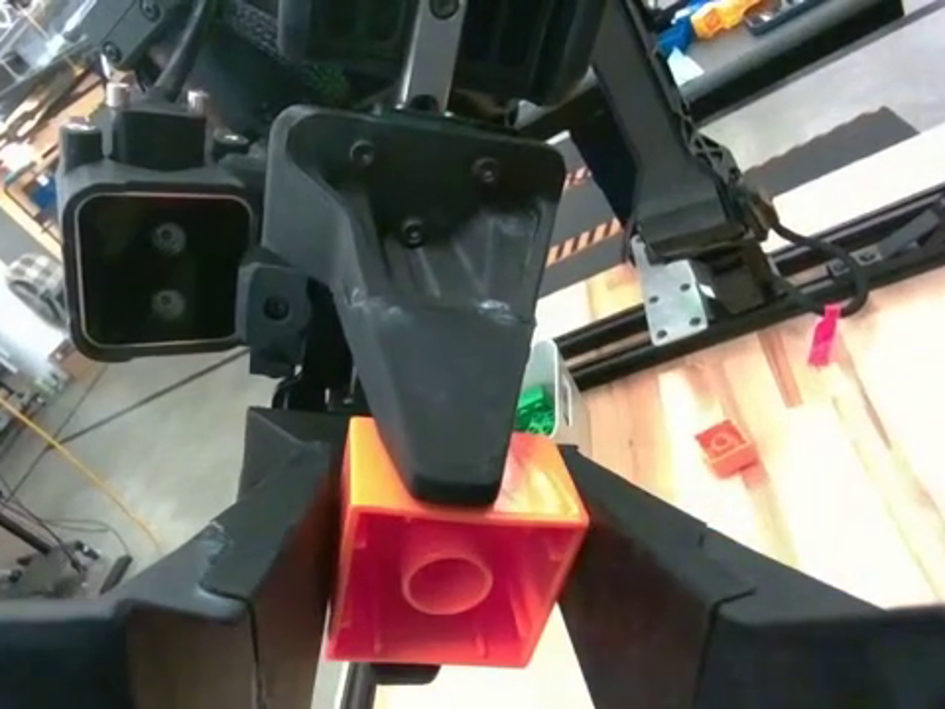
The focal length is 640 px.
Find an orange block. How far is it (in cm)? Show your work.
Pixel: (451, 572)
Edges: (343, 538), (572, 560)
Size in pixels = sqrt((572 - 343)^2 + (560 - 538)^2) = 230 px
Actual size ≈ 3.1 cm
Distance from the camera = focal length * actual size / size in pixels = 640 * 3.1 / 230 = 8.6 cm
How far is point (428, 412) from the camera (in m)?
0.087
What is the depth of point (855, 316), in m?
0.504
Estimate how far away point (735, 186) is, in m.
0.478
